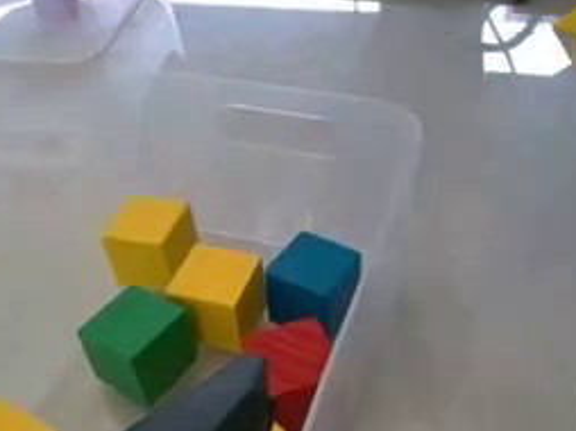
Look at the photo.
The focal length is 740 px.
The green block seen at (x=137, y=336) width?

around 0.041 metres

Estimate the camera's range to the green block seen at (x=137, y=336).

around 0.273 metres

